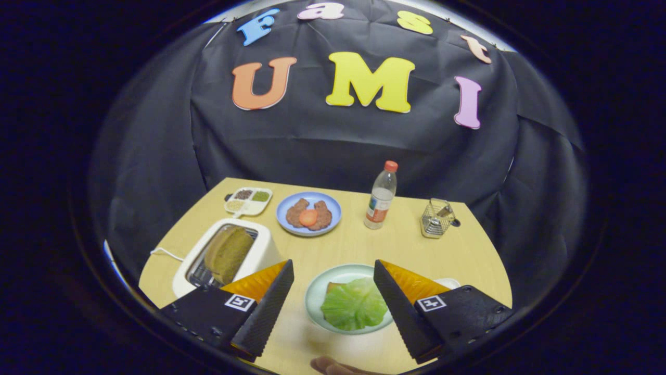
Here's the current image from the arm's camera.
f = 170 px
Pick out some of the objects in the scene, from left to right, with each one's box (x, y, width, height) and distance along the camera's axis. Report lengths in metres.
- white divided tray: [224, 187, 49, 30]; 0.496 m
- orange letter: [232, 57, 65, 53]; 0.560 m
- blue plate: [276, 192, 66, 44]; 0.553 m
- brown meat patty: [286, 198, 24, 30]; 0.494 m
- tomato slice: [299, 209, 19, 18]; 0.479 m
- light green plate: [305, 264, 88, 71]; 0.277 m
- brown meat patty: [308, 201, 24, 30]; 0.494 m
- green lettuce leaf: [321, 278, 67, 53]; 0.248 m
- yellow letter: [326, 52, 89, 61]; 0.508 m
- clear plastic bottle: [364, 160, 34, 69]; 0.418 m
- metal wire basket: [420, 198, 35, 40]; 0.412 m

